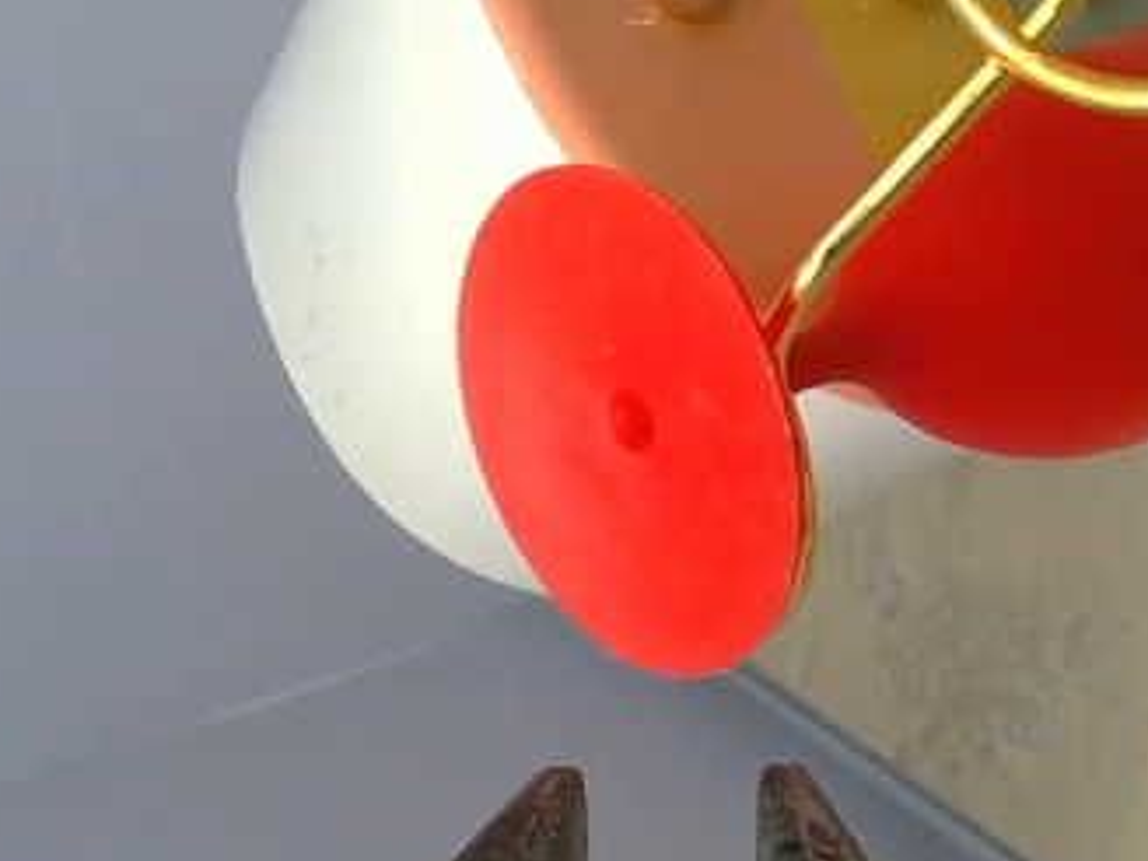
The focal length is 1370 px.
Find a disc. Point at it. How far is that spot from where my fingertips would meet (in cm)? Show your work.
Where the fingertips would meet: at (670, 797), depth ≈ 14.8 cm
Disc: at (631, 414), depth ≈ 19.5 cm
Ahead = object depth − fingertip depth = 19.5 − 14.8 = 4.7 cm
Right of the fingertips ≈ -0.8 cm
Down from the fingertips ≈ -4.7 cm
Distance = √(ahead² + right² + down²) = √(4.7² + (-0.8)² + (-4.7)²) = 6.7 cm
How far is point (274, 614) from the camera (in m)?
0.694
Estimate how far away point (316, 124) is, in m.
0.352
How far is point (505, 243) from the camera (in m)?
0.199
